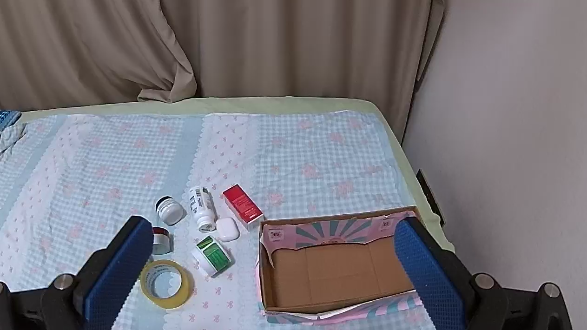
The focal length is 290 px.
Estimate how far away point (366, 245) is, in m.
0.543
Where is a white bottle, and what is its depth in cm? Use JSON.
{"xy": [202, 207], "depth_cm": 59.5}
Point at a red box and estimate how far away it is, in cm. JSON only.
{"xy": [242, 209], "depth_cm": 59.5}
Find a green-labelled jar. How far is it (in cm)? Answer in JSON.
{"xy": [212, 255], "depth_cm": 49.4}
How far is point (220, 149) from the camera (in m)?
0.784
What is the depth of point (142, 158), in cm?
75.7
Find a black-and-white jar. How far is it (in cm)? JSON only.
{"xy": [169, 209], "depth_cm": 58.9}
